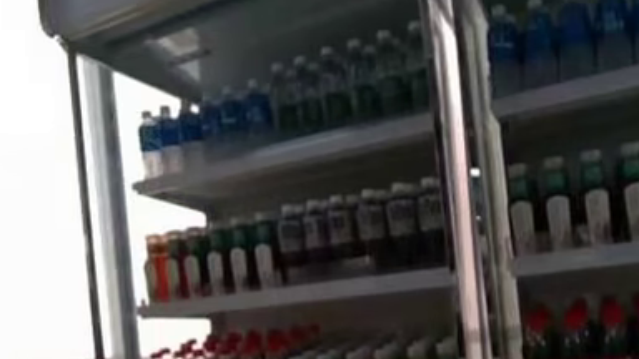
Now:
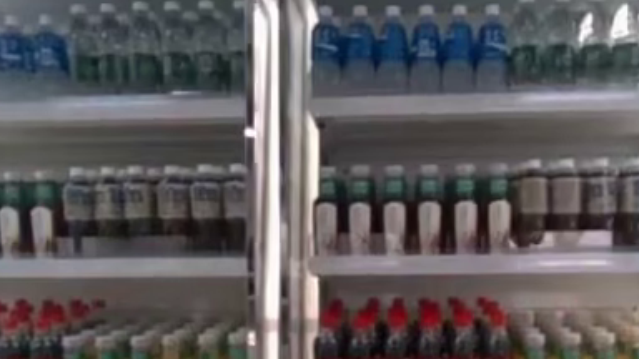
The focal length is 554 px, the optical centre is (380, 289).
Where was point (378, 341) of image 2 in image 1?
[592, 340]
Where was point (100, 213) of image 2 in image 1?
[309, 243]
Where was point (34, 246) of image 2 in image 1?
[259, 280]
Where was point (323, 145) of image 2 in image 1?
[509, 144]
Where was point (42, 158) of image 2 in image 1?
[265, 203]
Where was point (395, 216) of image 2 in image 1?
[598, 204]
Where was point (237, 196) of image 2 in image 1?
[431, 209]
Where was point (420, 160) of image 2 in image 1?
[621, 140]
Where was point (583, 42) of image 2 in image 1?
out of view
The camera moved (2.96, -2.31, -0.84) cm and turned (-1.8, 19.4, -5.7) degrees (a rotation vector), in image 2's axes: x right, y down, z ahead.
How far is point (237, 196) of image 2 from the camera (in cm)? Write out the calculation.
In image 1: (431, 209)
Lens distortion: small
Without the rotation = (431, 209) rotated by (1.8, -19.4, 5.7) degrees = (250, 185)
Disparity in x = 250 − 237 = 13 px
Pixels from centre = 250 − 380 = -130 px
Depth = (focal length × move right − pixels from centre × move ahead) ÷ disparity = (554 × 2.96 − (-130) × (-0.84)) ÷ 13 = (1639.84 − 109.2) ÷ 13 = 1530.64 ÷ 13 = 117.7 cm
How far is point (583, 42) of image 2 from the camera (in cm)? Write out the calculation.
In image 1: out of view, so can't triangulate
Estimated depth ≈ 118.0 cm
